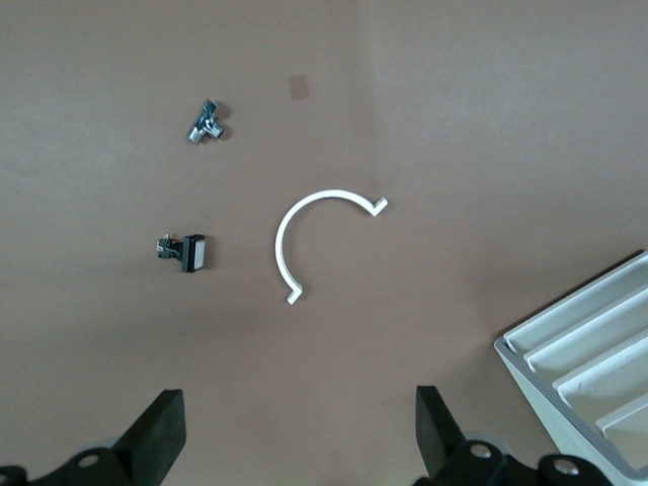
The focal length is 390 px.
Prompt: I'm trying to tell which is farther from the camera, the surface at (539, 225) or the surface at (135, 439).
[a] the surface at (539, 225)
[b] the surface at (135, 439)
Response: [a] the surface at (539, 225)

Prompt: How far off is the surface at (224, 397) from whoever took this picture?
[a] 0.333 m
[b] 0.606 m
[c] 0.183 m
Response: [b] 0.606 m

Prompt: Depth estimate for the surface at (105, 126), please.
[a] 0.211 m
[b] 0.133 m
[c] 0.529 m
[d] 0.334 m
Response: [c] 0.529 m

Prompt: How far does the surface at (539, 225) sit from the surface at (105, 126)?
[a] 0.622 m
[b] 0.294 m
[c] 0.139 m
[d] 1.315 m
Response: [a] 0.622 m

Prompt: Estimate the distance between the camera and the surface at (443, 141).
[a] 1.330 m
[b] 0.539 m
[c] 0.343 m
[d] 0.847 m
Response: [b] 0.539 m

Prompt: Give me the depth of the surface at (178, 345).
[a] 0.589 m
[b] 1.133 m
Response: [a] 0.589 m

Prompt: How far is the surface at (178, 345) from the surface at (385, 103)?
[a] 0.461 m
[b] 0.695 m
Response: [a] 0.461 m

Prompt: distance from the surface at (224, 397) to the surface at (443, 141)?
[a] 0.250 m
[b] 0.501 m
[c] 2.004 m
[d] 1.002 m
Response: [b] 0.501 m

